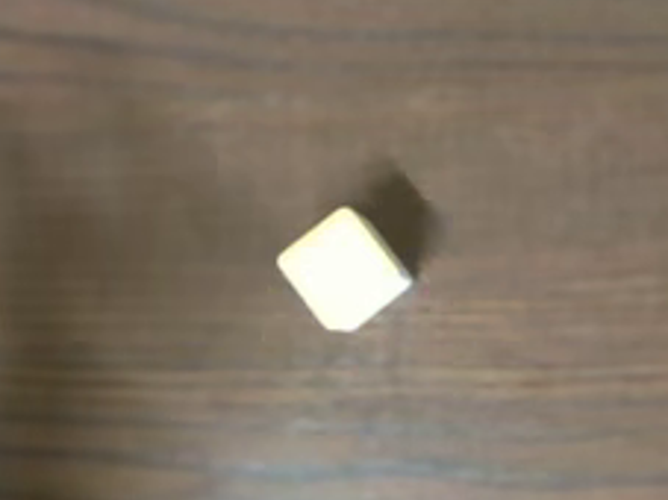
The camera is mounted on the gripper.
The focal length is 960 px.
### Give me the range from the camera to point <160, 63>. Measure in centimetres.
38 centimetres

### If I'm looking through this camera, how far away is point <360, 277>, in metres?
0.32 metres

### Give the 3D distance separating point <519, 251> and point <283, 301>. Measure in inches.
3 inches

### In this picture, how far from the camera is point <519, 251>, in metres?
0.33 metres

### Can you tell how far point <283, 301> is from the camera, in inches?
14 inches

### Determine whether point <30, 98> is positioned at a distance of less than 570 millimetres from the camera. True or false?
true

